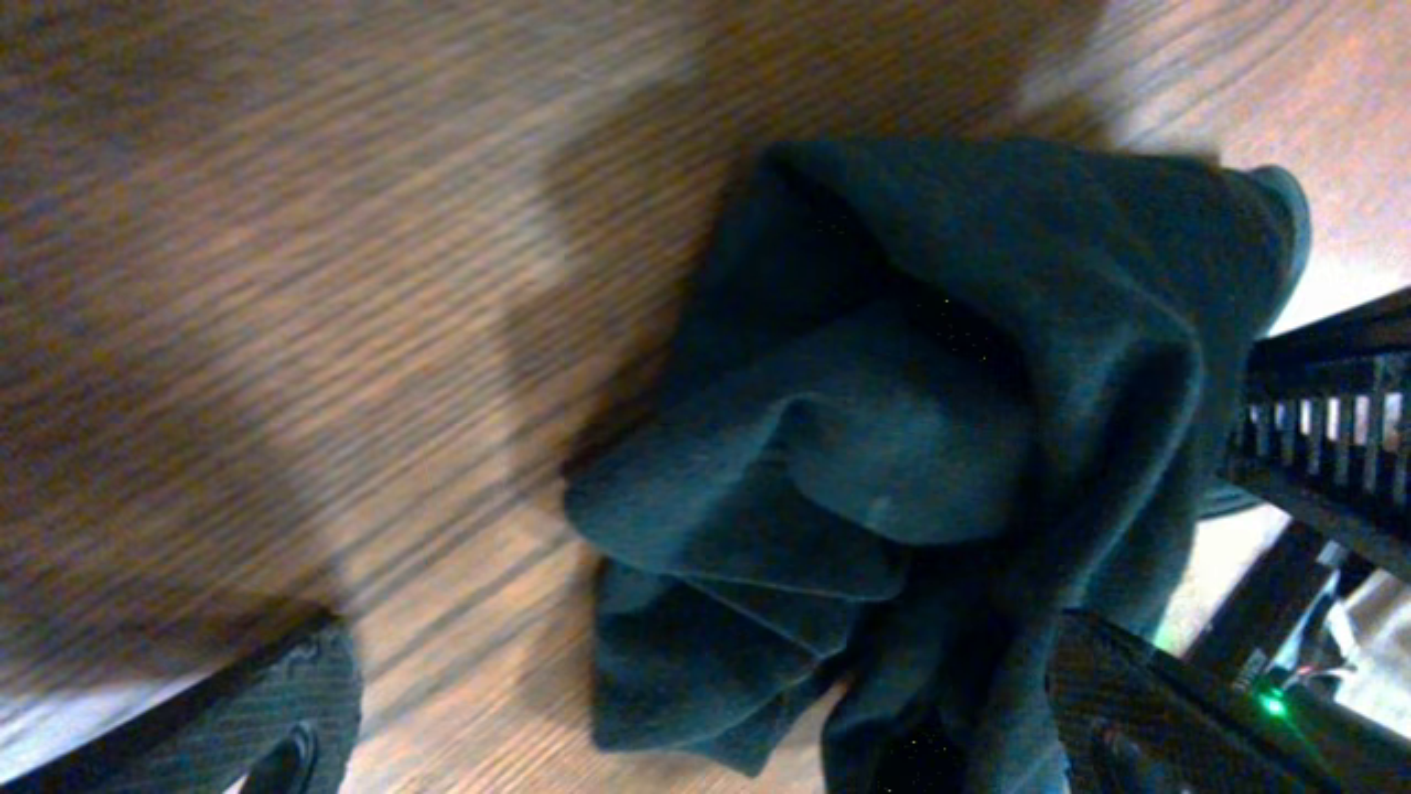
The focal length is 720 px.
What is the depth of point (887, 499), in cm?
11.1
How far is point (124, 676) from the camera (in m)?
0.082
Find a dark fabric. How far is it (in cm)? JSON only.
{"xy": [913, 470], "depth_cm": 10.8}
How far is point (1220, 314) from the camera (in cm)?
13.0
